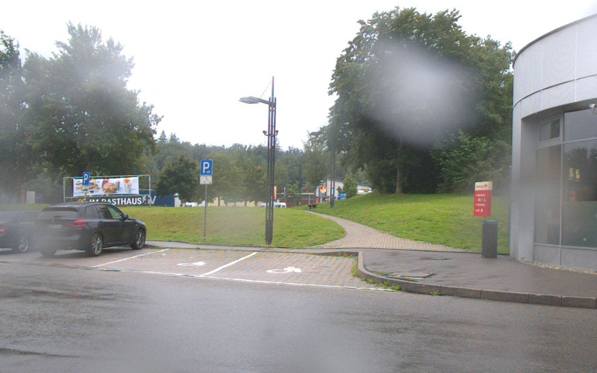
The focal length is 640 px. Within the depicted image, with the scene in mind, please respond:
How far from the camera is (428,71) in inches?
1630

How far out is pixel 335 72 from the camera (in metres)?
44.0

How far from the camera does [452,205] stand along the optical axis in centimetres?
3274

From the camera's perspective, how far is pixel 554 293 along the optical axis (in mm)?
10091

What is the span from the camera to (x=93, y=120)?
5173 centimetres

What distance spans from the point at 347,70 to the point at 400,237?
22062mm

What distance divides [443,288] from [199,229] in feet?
61.9

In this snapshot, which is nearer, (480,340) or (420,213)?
(480,340)

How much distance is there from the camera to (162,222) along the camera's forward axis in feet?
101

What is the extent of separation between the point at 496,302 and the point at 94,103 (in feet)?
149

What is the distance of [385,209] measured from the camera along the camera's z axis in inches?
1406

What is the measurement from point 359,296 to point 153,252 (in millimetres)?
12706

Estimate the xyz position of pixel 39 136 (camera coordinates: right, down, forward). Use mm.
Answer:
(-23573, -4328, 59140)

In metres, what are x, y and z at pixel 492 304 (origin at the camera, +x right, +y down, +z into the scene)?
(3.06, 1.77, 9.86)

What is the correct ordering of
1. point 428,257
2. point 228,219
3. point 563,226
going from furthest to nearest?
point 228,219 > point 428,257 > point 563,226

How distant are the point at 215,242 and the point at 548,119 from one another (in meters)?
13.5

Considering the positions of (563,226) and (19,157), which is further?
(19,157)

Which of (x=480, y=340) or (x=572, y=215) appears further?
(x=572, y=215)

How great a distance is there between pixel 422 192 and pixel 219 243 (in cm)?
2804

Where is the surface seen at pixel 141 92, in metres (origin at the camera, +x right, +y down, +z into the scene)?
(-15.50, -8.83, 63.70)

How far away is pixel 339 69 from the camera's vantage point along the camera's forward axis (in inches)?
1745

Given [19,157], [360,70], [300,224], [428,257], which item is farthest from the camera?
[19,157]

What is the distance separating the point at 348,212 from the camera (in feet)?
130
